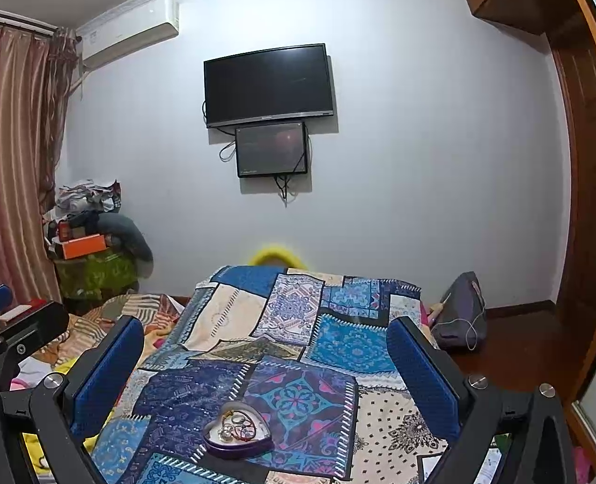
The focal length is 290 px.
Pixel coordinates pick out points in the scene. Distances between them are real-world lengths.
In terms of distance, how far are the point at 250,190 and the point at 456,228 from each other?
4.149 ft

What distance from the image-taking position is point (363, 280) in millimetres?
1005

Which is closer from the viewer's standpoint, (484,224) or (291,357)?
(291,357)

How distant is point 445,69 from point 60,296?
2903mm

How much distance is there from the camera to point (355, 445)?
1.193ft

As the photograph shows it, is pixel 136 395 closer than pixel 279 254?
Yes

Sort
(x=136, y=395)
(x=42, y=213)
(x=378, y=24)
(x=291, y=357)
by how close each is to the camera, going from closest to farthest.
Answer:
(x=136, y=395), (x=291, y=357), (x=378, y=24), (x=42, y=213)

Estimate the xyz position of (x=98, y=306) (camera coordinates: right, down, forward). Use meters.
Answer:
(-1.207, 0.404, 1.437)

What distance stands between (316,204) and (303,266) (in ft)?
1.246

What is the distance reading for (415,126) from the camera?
1471 mm

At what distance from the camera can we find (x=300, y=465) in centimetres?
32.6

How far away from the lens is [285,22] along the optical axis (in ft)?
4.595

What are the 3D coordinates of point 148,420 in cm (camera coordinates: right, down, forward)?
(-24.8, 31.3, 38.1)

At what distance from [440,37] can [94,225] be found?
8.069ft

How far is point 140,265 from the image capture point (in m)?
1.860

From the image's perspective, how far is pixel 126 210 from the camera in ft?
5.844

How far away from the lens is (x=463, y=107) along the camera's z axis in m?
1.402

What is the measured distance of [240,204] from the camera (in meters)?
1.690

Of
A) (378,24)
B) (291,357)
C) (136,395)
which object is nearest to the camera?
(136,395)

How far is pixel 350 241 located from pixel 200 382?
1316mm

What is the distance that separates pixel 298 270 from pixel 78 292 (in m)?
1.459

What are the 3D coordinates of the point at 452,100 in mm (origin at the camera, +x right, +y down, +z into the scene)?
(947, -825, 1404)
